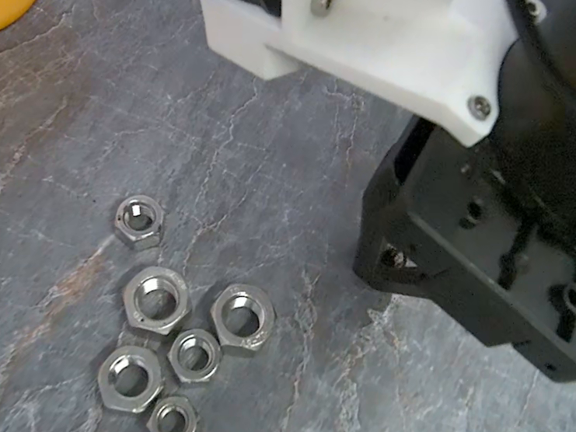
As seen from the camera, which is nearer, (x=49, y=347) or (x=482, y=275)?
(x=482, y=275)

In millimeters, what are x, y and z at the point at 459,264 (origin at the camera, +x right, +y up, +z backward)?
(42, -12, -132)

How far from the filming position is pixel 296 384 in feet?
0.661

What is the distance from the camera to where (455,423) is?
0.679 ft

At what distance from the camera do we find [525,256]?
0.136 m

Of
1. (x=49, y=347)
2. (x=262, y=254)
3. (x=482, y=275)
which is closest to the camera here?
(x=482, y=275)

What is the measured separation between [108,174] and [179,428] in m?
0.106

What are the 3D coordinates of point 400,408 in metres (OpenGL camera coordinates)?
(0.044, -0.072, -0.205)

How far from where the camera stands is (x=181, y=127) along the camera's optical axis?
0.246 metres

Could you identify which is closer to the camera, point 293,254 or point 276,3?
point 276,3

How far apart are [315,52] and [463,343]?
142mm

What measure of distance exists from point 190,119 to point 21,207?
0.083m

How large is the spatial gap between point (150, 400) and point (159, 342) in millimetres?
24

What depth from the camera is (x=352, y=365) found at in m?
0.209

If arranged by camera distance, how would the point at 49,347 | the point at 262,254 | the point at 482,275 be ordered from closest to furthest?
the point at 482,275 → the point at 49,347 → the point at 262,254

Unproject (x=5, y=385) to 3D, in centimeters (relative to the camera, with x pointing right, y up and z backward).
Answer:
(-10.1, -5.7, -18.0)

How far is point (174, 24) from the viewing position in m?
0.274

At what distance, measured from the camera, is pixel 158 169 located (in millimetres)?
233

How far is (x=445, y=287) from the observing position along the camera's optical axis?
140mm

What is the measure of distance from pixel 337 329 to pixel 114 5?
189mm

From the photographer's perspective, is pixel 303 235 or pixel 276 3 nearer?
pixel 276 3

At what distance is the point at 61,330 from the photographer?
19.3cm

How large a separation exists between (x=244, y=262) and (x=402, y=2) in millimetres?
118
